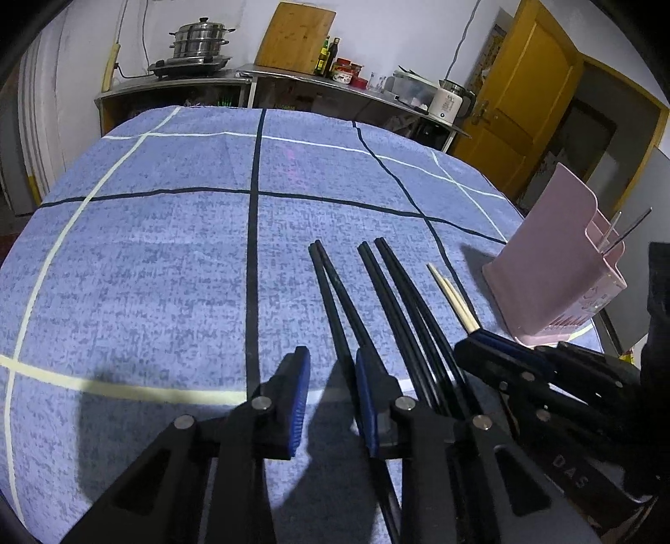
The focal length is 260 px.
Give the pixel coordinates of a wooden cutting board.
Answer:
[292, 33]

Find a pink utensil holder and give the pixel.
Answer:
(557, 268)

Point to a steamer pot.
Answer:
(201, 37)

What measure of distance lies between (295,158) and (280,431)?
0.269 meters

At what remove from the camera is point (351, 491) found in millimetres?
90

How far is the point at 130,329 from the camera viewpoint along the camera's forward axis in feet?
0.338

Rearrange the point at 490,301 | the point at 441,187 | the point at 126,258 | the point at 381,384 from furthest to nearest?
the point at 441,187 → the point at 490,301 → the point at 126,258 → the point at 381,384

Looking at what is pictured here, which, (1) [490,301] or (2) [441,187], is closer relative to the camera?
(1) [490,301]

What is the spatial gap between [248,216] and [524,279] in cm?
23.5

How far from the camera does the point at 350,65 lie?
102.2cm

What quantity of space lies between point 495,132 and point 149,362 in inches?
70.53

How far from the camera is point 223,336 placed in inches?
4.72

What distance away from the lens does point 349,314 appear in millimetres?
150

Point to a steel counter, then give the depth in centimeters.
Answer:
(254, 76), 73.3 centimeters

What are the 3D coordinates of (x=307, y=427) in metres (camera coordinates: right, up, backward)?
(-0.011, -0.064, -0.105)

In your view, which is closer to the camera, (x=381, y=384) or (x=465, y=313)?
(x=381, y=384)

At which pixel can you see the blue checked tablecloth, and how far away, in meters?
(167,250), 0.139 meters

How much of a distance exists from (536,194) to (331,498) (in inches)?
159.03

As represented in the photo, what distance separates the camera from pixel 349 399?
11.9 centimetres

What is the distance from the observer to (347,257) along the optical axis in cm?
18.0

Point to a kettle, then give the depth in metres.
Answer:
(450, 100), 0.899 metres

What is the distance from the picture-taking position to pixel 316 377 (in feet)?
0.400

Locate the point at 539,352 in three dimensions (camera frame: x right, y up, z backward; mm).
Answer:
(119, -37, -108)
